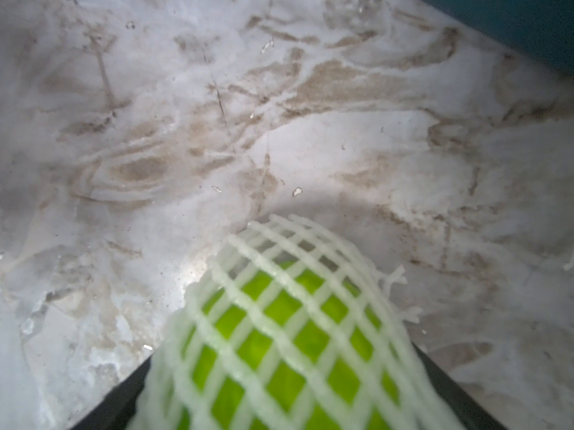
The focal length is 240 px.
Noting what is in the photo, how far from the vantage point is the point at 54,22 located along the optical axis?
0.113 metres

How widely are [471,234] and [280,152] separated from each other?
3.32 inches

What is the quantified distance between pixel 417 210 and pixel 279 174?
0.193 feet

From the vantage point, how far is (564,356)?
95mm

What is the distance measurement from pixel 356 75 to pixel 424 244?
0.232 feet

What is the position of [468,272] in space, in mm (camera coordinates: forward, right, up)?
(98, 74, -22)

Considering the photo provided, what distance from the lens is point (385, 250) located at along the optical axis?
0.101 metres

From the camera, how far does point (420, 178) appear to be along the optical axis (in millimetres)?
98

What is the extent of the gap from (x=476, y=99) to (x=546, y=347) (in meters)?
0.096

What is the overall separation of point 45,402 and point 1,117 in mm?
136

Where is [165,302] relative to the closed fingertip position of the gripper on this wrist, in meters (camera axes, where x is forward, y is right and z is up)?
(0.019, -0.058, 0.012)

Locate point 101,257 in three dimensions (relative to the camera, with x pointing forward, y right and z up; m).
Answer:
(0.117, -0.090, -0.019)

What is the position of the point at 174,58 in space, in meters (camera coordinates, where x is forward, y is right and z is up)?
(0.107, -0.050, 0.065)

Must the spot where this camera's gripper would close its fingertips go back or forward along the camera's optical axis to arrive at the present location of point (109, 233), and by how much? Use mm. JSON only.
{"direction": "forward", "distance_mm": 20}

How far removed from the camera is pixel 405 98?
9.7cm

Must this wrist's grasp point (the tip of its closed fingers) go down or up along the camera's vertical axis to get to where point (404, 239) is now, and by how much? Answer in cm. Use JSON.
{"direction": "up", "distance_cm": 4.0}

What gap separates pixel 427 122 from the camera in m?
0.097

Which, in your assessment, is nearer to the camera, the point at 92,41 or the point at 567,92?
the point at 567,92

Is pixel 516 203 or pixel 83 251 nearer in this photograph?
pixel 516 203

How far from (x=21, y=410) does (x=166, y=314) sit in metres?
0.098

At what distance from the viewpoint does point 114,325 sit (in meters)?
0.118

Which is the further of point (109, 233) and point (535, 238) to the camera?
point (109, 233)

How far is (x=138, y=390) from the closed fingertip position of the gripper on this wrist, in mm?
51

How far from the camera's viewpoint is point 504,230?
96 millimetres

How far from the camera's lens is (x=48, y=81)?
0.115 metres
